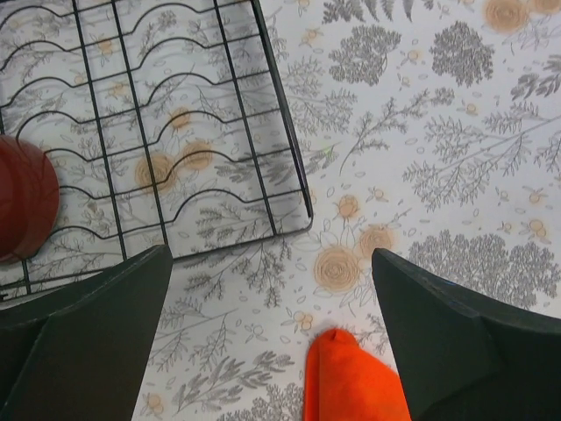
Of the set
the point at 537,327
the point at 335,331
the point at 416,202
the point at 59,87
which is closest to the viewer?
the point at 537,327

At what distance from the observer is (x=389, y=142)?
30.9cm

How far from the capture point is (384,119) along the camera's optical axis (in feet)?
1.02

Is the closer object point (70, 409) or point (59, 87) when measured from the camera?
point (70, 409)

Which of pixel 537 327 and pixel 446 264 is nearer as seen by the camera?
pixel 537 327

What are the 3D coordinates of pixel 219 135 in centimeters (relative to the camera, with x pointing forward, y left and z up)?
(31.4, 4.9, 7.1)

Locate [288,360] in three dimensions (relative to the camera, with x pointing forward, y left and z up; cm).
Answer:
(29.0, -1.3, -12.4)

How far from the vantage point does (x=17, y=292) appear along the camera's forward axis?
0.30 metres

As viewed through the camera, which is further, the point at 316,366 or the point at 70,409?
the point at 316,366

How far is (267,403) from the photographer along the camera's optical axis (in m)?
0.29

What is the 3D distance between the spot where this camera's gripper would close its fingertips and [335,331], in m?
0.16

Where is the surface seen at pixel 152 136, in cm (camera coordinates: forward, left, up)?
(31.5, 11.2, 7.1)

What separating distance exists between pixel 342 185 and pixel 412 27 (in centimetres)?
16.6

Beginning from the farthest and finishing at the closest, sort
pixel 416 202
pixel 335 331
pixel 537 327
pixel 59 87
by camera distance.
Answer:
pixel 59 87 > pixel 416 202 > pixel 335 331 > pixel 537 327

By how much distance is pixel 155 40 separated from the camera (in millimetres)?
325

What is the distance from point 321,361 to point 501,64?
31.2 cm

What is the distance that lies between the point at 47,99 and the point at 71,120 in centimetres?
3.2

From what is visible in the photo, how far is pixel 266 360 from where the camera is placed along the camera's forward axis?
29.1 centimetres

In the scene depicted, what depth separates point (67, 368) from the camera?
7.7 centimetres

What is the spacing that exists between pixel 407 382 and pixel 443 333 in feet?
0.11

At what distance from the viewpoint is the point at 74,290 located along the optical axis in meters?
0.09

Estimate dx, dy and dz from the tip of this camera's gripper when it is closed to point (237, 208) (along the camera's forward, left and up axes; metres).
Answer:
(0.156, 0.030, 0.023)

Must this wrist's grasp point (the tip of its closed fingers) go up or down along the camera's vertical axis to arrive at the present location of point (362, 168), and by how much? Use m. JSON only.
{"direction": "up", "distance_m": 0.058}

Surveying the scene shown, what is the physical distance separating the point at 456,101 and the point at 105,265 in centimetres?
34.9

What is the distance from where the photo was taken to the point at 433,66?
31.6cm

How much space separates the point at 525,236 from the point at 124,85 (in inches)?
15.25

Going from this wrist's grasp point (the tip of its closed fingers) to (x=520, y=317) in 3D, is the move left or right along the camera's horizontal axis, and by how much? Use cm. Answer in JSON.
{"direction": "right", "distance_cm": 5.6}
